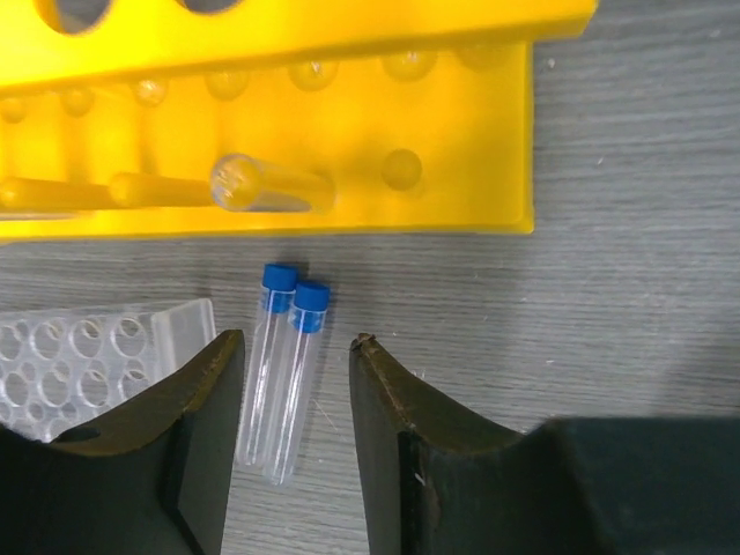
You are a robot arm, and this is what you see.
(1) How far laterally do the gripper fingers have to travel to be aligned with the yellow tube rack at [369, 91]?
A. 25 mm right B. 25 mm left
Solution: A
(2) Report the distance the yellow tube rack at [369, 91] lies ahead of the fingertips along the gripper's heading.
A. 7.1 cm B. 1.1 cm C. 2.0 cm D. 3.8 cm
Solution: A
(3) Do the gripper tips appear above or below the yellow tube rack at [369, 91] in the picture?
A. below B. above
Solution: A
